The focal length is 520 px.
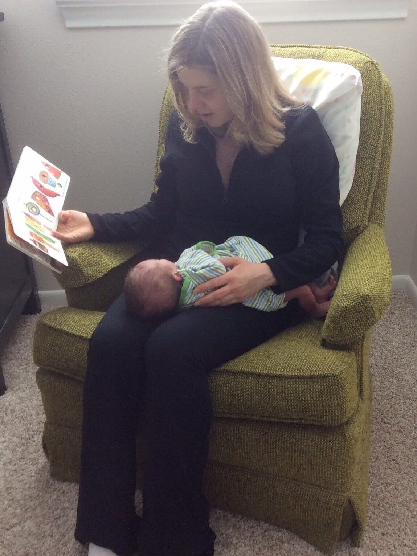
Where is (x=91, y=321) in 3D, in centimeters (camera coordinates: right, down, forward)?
(-28, 10, 122)

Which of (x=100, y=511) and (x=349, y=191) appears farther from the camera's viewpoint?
(x=349, y=191)

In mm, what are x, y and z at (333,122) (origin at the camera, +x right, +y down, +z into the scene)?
(327, -405, 1345)

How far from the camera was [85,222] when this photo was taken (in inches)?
53.5

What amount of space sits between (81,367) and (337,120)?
2.92 feet

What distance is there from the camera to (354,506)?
1.10m

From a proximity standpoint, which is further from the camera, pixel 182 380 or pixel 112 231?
pixel 112 231

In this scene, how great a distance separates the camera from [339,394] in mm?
1001

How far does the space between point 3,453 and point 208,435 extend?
2.29 feet

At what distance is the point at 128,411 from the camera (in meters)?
1.09

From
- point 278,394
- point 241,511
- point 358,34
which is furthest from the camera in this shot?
point 358,34

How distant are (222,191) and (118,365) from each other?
50 cm

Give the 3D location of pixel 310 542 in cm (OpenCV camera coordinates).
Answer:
(23, 60, 116)

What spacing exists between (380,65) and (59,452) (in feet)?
5.23

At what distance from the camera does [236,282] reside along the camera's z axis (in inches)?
45.0

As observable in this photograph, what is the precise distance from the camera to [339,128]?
1.34 metres

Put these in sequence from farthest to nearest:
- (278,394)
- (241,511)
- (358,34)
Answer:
1. (358,34)
2. (241,511)
3. (278,394)

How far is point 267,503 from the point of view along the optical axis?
1.17 m

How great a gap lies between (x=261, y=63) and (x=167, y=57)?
0.72 ft

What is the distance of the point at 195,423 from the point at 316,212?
1.86 feet

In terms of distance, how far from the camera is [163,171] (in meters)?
1.39

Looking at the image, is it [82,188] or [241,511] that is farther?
[82,188]

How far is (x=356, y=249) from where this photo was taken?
4.17 ft
